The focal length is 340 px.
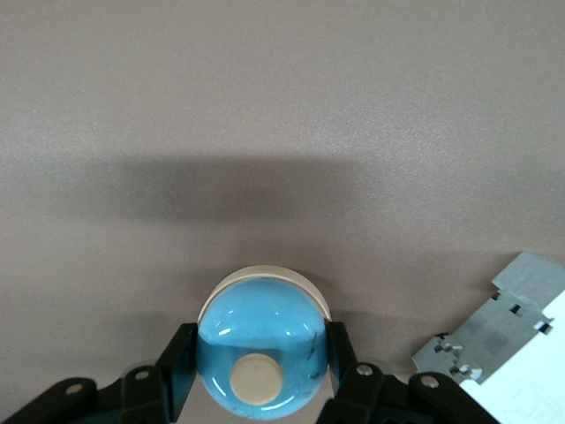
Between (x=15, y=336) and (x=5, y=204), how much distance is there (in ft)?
0.23

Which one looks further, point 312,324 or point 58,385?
point 312,324

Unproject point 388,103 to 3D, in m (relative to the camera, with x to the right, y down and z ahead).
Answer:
(0.046, -0.048, 0.150)

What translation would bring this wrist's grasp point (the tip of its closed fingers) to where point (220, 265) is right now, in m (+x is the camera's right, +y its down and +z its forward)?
(-0.020, -0.035, 0.001)

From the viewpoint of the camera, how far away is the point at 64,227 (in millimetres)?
168

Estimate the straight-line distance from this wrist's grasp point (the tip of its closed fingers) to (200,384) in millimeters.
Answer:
43

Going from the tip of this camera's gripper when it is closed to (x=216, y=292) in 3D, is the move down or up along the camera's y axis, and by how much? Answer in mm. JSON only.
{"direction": "up", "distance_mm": 24}

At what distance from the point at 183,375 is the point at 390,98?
143 millimetres

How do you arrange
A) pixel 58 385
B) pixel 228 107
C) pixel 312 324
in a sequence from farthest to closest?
pixel 228 107
pixel 312 324
pixel 58 385

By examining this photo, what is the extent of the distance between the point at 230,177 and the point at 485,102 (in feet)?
0.39

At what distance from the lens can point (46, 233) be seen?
0.17 m

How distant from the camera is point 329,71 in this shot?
0.493 feet

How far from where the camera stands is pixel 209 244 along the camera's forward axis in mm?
164

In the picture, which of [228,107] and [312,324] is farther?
[228,107]

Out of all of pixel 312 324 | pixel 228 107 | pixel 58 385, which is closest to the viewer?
pixel 58 385

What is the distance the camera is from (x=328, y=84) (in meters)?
0.15

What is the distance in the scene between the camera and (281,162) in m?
0.16

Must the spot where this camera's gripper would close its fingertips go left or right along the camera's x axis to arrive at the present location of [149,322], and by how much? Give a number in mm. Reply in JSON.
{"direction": "left", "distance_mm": 57}

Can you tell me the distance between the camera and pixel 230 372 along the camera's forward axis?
0.13m

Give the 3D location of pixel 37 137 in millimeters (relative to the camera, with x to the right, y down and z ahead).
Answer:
(-119, -37, 163)

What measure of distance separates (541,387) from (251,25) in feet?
0.61

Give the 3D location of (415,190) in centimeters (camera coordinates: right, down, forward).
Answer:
(5.9, -1.0, 15.4)

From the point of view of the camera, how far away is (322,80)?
0.495ft

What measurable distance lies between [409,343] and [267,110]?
128mm

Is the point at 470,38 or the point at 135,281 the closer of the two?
the point at 470,38

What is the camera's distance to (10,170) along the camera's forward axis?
0.544 ft

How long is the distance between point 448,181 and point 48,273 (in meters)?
0.20
